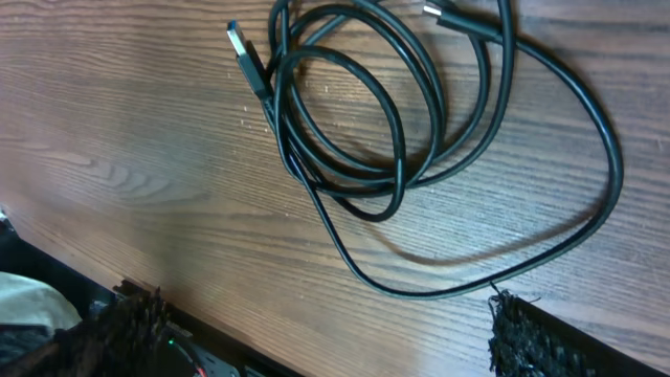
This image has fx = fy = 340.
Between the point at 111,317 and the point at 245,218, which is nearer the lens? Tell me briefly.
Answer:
The point at 111,317 is closer to the camera.
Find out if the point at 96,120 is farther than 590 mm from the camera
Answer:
no
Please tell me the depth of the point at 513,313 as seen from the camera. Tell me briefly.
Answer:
Maybe 87 mm.
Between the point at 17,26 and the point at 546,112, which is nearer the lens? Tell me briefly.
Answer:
The point at 546,112, by the look of it.
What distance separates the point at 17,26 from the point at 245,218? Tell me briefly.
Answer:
Approximately 292 mm.
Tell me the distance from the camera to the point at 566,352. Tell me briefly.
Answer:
I'd say 68 mm.
